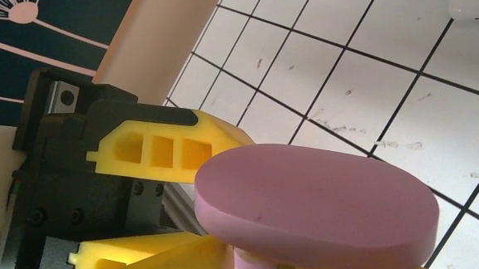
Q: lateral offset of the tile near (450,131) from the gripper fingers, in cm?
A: right 17.9
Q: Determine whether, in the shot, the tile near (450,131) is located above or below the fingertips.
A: above
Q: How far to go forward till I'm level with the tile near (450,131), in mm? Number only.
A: 207
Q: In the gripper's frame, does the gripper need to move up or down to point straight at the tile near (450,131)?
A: down
